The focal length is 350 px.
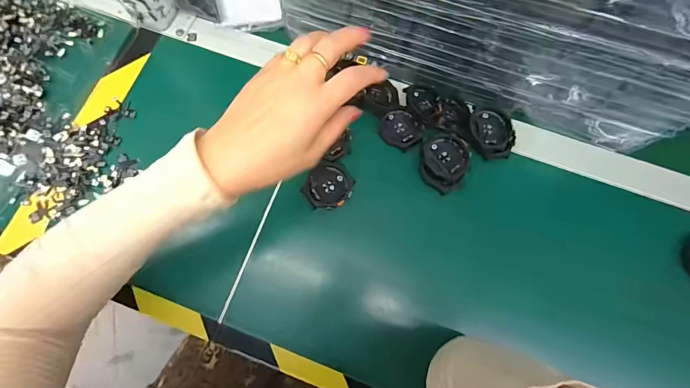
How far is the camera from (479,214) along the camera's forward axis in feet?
2.646

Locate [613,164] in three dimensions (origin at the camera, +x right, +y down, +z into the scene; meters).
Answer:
(0.519, -0.059, 0.712)

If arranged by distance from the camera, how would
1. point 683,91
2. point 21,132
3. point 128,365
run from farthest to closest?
point 128,365
point 21,132
point 683,91

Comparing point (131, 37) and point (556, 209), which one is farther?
point (556, 209)

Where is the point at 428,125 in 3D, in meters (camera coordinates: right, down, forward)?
(0.094, -0.079, 0.405)

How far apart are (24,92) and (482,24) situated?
0.506 meters

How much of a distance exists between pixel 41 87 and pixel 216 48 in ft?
0.679

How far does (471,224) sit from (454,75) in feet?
1.606

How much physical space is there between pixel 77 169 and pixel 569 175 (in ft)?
2.362

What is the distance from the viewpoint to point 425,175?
0.391 metres

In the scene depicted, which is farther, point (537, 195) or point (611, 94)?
point (537, 195)

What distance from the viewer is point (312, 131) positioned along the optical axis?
0.791 ft

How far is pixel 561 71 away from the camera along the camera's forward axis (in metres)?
0.356

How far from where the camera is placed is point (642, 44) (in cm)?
30.5

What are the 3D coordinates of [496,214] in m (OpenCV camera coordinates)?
(0.320, 0.042, 0.771)

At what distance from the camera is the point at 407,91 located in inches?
16.05

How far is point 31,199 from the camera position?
36.5 centimetres

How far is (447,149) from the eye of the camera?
39.6 centimetres

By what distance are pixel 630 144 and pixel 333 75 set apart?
0.359 meters

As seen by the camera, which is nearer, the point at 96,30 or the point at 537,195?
the point at 96,30

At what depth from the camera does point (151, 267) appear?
17.62 inches

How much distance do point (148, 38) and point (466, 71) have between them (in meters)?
0.387

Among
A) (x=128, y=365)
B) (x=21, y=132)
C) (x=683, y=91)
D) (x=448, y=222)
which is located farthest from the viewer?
(x=128, y=365)
